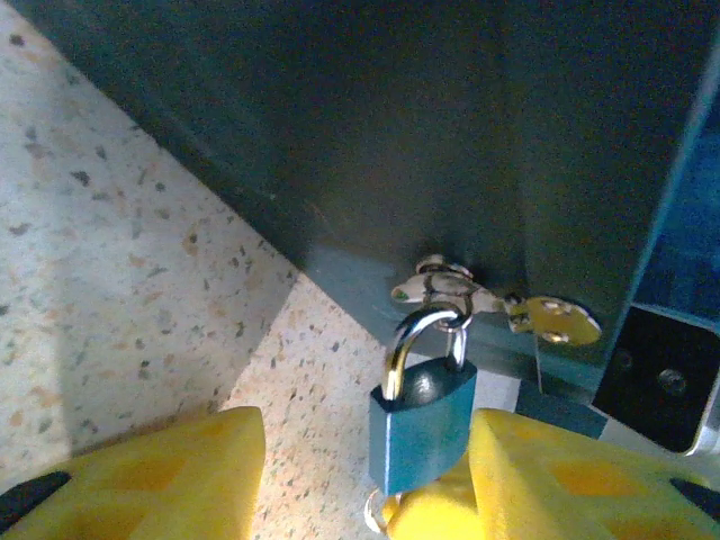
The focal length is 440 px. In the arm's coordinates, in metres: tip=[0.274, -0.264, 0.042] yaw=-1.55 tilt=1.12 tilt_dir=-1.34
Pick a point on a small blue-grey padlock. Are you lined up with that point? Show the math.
Small blue-grey padlock: pixel (422, 426)
Spot straight below the gripper: (251, 392)
Offset right in the image ≈ 0.003 m
Offset up in the image ≈ 0.003 m
Image right, in the arm's axes = (cos(yaw), sin(yaw)) = (cos(-1.55), sin(-1.55)) = (0.021, -1.000)
Image up, in the arm's axes = (-sin(yaw), cos(yaw)) = (1.000, 0.021)
Move = offset right * image right + offset up * image up = 0.003 * (0.021, -1.000) + 0.003 * (1.000, 0.021) = (0.003, -0.003) m
New position = tip + move = (0.274, -0.264) + (0.003, -0.003) = (0.277, -0.267) m
Length of the move = sqrt(0.003^2 + (-0.003)^2) = 0.004 m
Lined up (within 0.02 m)? 0.004 < 0.02, so yes
